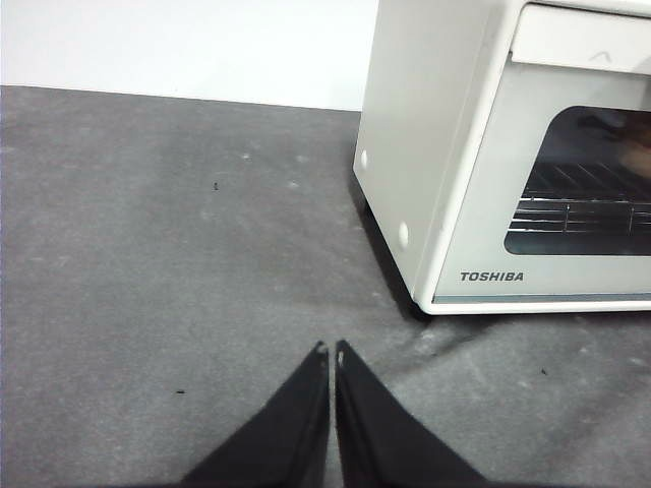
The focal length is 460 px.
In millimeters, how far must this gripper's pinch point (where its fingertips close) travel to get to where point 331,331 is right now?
177

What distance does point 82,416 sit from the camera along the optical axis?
22.8 cm

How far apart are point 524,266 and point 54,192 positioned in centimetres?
38.2

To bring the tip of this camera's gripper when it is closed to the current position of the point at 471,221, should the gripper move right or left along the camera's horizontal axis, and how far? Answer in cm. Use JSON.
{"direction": "right", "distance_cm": 7.4}

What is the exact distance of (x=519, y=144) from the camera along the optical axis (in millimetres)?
229

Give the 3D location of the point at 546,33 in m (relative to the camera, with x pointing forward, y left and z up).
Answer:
(0.199, -0.091, 0.091)

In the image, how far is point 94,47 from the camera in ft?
2.016

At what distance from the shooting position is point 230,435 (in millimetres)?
229

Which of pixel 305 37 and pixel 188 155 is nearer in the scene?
pixel 188 155

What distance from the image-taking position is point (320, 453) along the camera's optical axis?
0.316 ft

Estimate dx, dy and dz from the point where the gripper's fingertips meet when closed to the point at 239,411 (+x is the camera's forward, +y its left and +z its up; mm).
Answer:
(118, 50, -57)

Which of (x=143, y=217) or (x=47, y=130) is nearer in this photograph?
(x=143, y=217)

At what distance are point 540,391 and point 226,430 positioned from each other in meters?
0.183

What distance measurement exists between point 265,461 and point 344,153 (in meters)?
0.513

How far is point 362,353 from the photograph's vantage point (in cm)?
28.5

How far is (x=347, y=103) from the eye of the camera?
698 millimetres

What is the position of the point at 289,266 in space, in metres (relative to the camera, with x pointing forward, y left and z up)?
(0.353, 0.034, -0.017)

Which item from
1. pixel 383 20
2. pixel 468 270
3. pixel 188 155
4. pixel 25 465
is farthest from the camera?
pixel 188 155

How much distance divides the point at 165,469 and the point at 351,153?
0.425m

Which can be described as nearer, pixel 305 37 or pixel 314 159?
pixel 314 159

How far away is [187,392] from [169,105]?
492 mm

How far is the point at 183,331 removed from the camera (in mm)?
283

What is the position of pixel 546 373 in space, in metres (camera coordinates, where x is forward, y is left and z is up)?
(0.290, -0.133, -0.081)

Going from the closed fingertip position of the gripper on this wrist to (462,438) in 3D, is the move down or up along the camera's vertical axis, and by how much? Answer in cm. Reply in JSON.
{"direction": "down", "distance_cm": 7.2}

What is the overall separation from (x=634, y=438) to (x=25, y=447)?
31.0cm

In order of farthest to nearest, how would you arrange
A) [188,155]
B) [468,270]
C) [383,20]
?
[188,155]
[383,20]
[468,270]

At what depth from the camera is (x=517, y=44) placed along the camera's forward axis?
199mm
